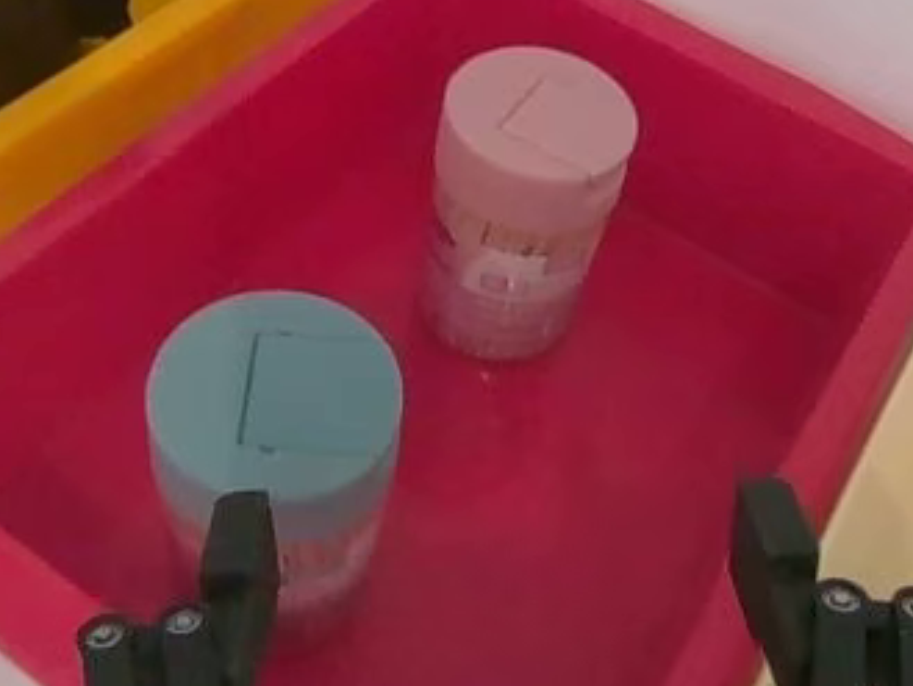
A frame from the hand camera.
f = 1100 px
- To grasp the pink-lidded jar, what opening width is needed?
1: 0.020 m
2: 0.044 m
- 2
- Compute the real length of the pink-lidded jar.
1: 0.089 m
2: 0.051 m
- 1
